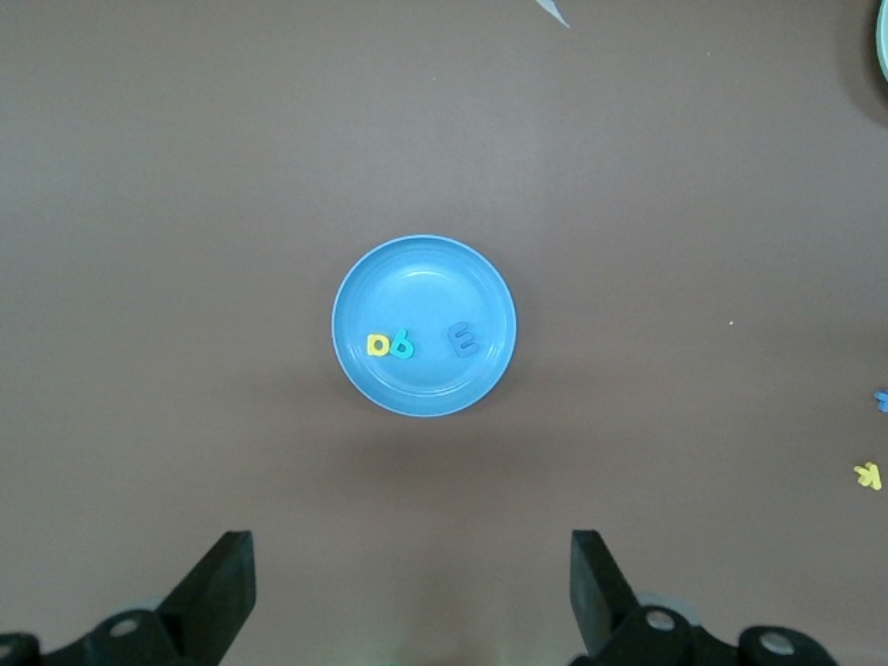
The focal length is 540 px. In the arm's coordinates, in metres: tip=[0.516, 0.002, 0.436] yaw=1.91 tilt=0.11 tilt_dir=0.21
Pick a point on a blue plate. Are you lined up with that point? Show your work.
Blue plate: at (423, 308)
Where the gripper would land: (444, 317)
Error right in the image ~ -0.022 m
Error up in the image ~ 0.010 m
Image right, in the arm's axes = (cos(yaw), sin(yaw)) = (cos(1.91), sin(1.91)) = (-0.333, 0.943)
Image up, in the arm's axes = (-sin(yaw), cos(yaw)) = (-0.943, -0.333)
Move = error right * image right + error up * image up = -0.022 * (-0.333, 0.943) + 0.010 * (-0.943, -0.333) = (-0.002, -0.024) m
Goal = tip + move = (0.516, 0.002) + (-0.002, -0.024) = (0.514, -0.022) m
Length of the move = sqrt((-0.002)**2 + (-0.024)**2) = 0.024 m
Lined up (within 0.02 m)? 0.024 >= 0.02, so no
